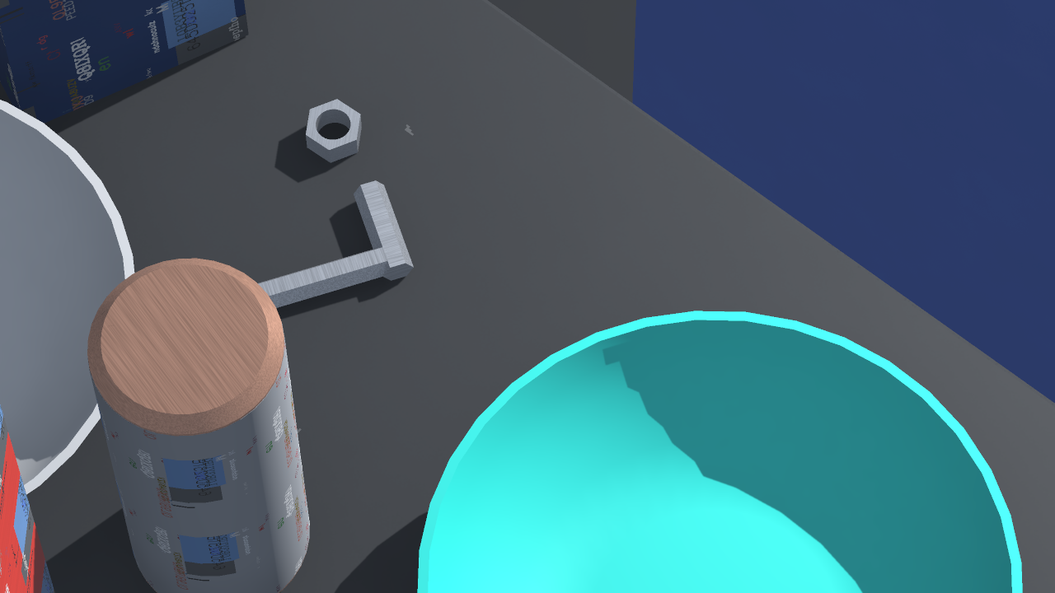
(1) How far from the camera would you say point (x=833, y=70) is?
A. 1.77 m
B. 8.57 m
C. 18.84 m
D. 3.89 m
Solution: A
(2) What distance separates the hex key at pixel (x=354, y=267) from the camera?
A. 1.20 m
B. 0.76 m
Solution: A
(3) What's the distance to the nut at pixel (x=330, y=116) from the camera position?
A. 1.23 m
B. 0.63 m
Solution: A
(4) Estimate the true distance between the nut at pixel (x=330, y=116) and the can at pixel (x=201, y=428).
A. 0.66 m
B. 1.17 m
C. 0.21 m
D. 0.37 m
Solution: C
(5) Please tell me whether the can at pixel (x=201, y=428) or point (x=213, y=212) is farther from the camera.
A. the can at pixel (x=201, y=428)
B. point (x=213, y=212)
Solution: B
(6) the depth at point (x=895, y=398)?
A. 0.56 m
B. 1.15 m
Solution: B
